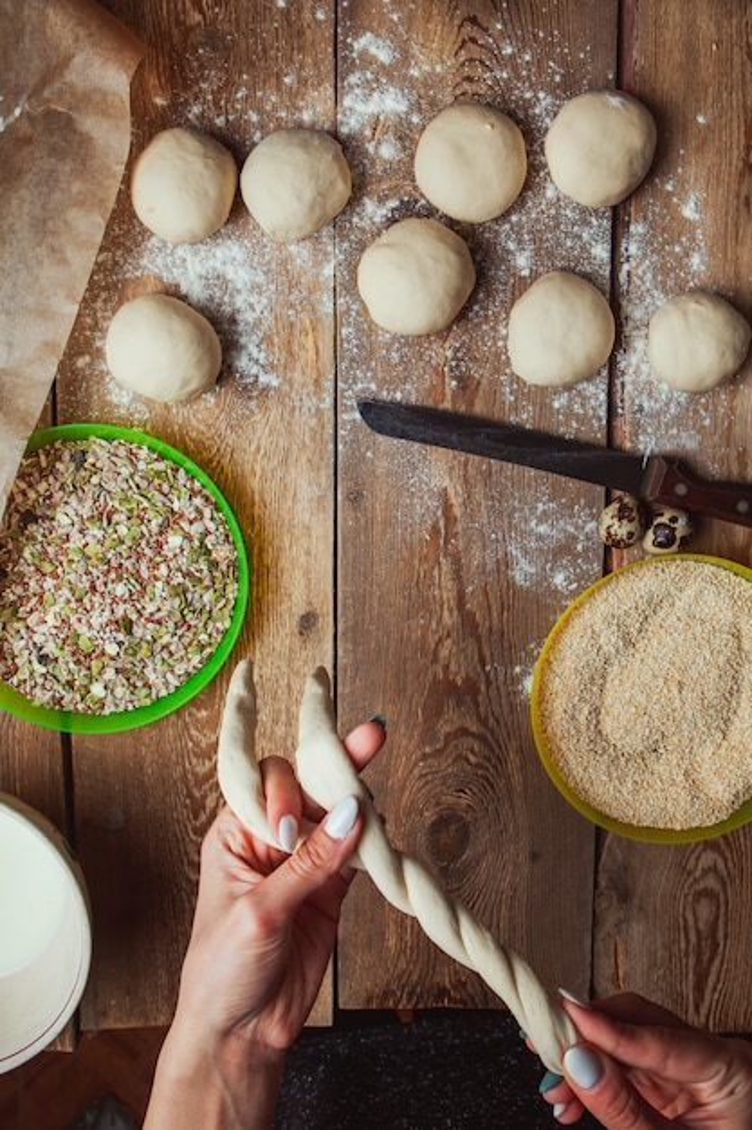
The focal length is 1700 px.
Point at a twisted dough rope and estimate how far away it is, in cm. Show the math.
Location: (381, 854)
Edges: (229, 685), (568, 1046)
Size in pixels = √((568 - 229)² + (1046 - 685)²) = 495 px
Physical size ≈ 25.6 cm
Depth = focal length × physical size / size in pixels = 1700 × 25.6 / 495 = 87.9 cm
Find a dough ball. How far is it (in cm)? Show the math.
Location: (415, 277)
Edges: (374, 320), (457, 235)
Size in pixels = √((457 - 374)² + (320 - 235)²) = 119 px
Physical size ≈ 7.3 cm
Depth = focal length × physical size / size in pixels = 1700 × 7.3 / 119 = 104.3 cm
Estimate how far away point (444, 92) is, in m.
1.066
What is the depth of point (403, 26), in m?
1.061
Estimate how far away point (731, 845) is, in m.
1.115
